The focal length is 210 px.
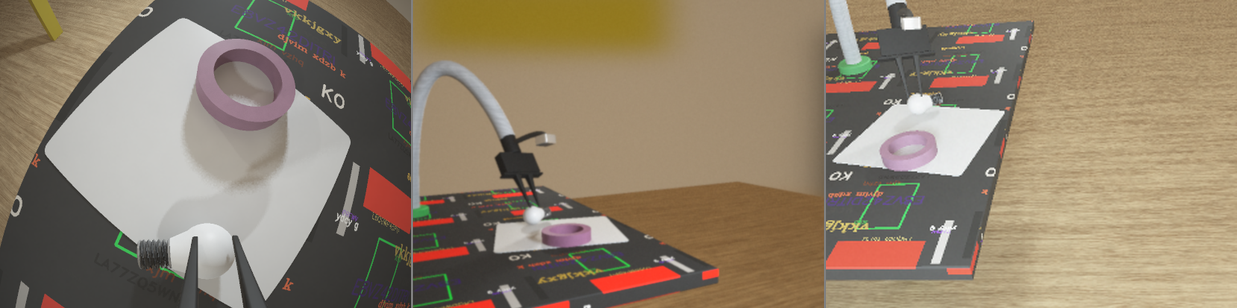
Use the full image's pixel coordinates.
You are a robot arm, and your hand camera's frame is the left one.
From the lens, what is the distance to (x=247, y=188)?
0.204 meters

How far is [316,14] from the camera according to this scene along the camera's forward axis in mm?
307

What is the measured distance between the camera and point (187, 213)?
192mm

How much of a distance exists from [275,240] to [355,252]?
0.122m

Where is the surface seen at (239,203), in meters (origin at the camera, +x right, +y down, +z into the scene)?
(0.033, 0.047, 0.200)

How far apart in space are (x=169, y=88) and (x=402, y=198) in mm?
374

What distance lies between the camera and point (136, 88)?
0.716 ft

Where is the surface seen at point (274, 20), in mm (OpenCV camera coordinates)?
(108, -213, 280)

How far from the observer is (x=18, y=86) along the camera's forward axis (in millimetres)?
1015

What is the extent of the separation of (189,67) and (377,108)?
303 millimetres

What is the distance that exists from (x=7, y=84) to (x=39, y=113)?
19.34 inches

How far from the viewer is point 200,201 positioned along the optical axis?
7.71 inches

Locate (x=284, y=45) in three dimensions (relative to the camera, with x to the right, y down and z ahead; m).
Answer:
(0.112, -0.155, 0.265)

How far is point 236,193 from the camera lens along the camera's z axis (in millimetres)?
202

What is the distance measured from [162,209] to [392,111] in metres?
0.396

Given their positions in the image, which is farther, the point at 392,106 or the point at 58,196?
the point at 392,106

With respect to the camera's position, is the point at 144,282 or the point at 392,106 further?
the point at 392,106

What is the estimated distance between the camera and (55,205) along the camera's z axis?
0.176m

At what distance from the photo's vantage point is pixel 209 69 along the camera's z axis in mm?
207

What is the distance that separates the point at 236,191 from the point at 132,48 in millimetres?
209
